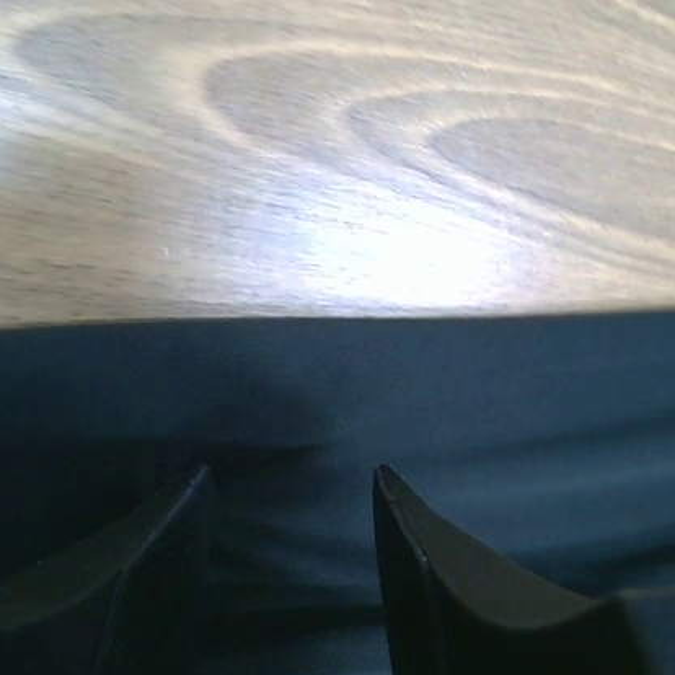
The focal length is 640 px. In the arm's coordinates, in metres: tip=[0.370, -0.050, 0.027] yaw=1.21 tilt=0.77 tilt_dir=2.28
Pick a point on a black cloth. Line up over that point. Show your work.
Black cloth: at (646, 449)
Spot straight below the gripper: (271, 465)
Gap right in the picture ≈ 0.132 m
Gap up in the picture ≈ -0.013 m (measured in the arm's xy plane; from this camera angle, the point appears above the landing spot)
Picture right, in the arm's axes = (cos(yaw), sin(yaw)) = (cos(1.21), sin(1.21)) = (0.353, 0.936)
Picture up, in the arm's axes = (-sin(yaw), cos(yaw)) = (-0.936, 0.353)
Move = gap right × picture right + gap up × picture up = 0.132 × (0.353, 0.936) + (-0.013) × (-0.936, 0.353) = (0.059, 0.119) m
Target = tip + move = (0.370, -0.050) + (0.059, 0.119) = (0.429, 0.069) m
Length of the move = √(0.059² + 0.119²) = 0.133 m
Already lined up (within 0.02 m)? 0.133 ≥ 0.02, so no
